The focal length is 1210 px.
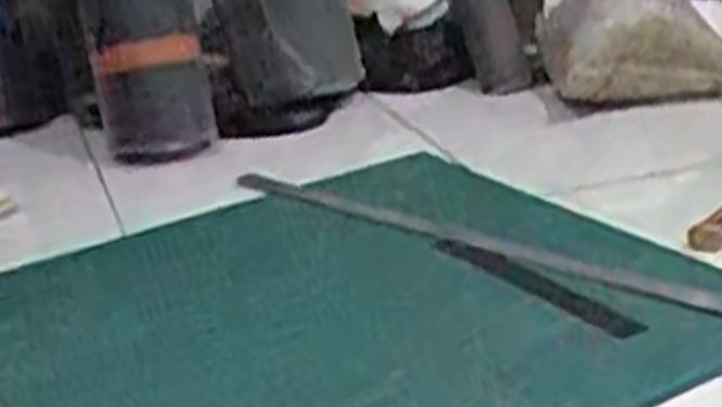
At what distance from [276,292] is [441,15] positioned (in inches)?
34.75

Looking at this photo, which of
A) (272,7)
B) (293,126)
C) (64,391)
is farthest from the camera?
(293,126)

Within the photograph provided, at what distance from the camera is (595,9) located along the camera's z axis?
1.469m

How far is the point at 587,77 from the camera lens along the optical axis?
5.013 feet

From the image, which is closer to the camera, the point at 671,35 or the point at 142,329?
the point at 142,329

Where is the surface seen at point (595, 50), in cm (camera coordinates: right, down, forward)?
(29.0, -19.0, 149.2)

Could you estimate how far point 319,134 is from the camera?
66.13 inches

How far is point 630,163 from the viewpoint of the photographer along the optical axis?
1.445 m

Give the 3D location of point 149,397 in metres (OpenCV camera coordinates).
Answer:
(-0.165, 0.151, 0.945)

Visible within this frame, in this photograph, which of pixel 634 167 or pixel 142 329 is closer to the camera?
pixel 142 329

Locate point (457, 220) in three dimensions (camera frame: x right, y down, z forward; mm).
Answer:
(93, 17, 1161)

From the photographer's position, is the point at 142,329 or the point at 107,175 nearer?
the point at 142,329

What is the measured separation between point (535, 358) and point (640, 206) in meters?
0.521

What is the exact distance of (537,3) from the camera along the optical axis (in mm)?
1688

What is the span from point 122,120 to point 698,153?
27.14 inches

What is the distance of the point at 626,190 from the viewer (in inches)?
56.60

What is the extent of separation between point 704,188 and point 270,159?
58.1cm

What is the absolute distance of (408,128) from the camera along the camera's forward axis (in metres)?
1.808

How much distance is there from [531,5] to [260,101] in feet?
1.339

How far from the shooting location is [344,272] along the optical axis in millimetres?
1032

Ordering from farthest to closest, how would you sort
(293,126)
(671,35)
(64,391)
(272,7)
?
(293,126) > (671,35) > (272,7) > (64,391)

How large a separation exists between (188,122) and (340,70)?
0.221 meters

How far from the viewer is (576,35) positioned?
146.2 centimetres
